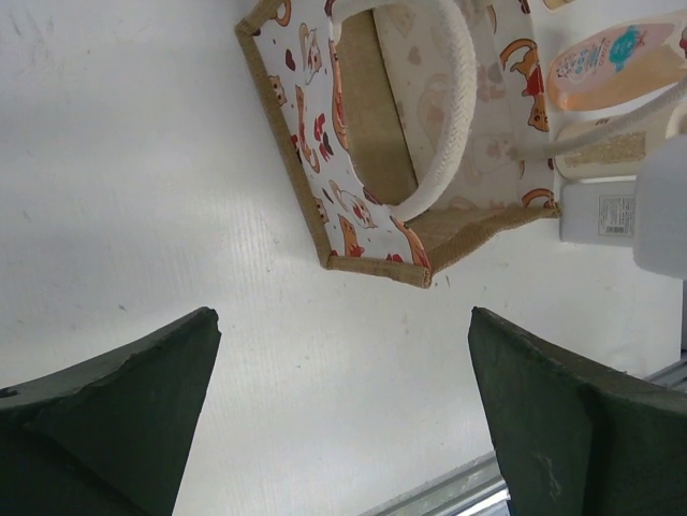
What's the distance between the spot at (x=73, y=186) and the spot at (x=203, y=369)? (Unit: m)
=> Approx. 0.246 metres.
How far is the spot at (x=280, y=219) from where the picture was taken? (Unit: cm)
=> Approx. 37.5 centimetres.
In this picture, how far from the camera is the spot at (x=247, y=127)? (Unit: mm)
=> Approx. 354 millimetres.
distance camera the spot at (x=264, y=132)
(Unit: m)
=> Approx. 0.361 metres.
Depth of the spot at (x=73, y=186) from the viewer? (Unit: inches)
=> Approx. 12.0 inches.
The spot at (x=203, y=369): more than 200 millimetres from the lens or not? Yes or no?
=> No.
